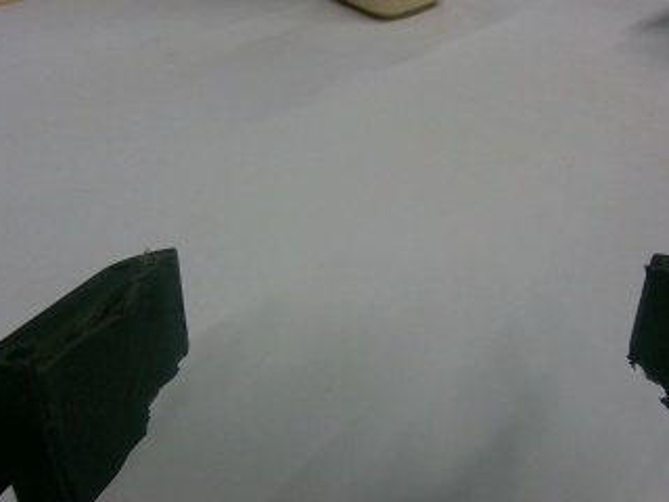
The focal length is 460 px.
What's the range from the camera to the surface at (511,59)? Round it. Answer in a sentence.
I'd estimate 12 inches.

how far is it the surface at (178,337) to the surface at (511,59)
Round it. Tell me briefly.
Around 12 inches.

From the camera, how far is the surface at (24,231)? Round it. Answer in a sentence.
The depth is 7 inches.

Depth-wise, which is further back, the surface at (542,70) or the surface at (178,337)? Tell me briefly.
Farther: the surface at (542,70)

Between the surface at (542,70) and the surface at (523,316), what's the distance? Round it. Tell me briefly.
8 inches

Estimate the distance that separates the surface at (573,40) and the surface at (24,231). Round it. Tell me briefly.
Approximately 14 inches.

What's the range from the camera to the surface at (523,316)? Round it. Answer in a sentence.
It's about 6 inches away.

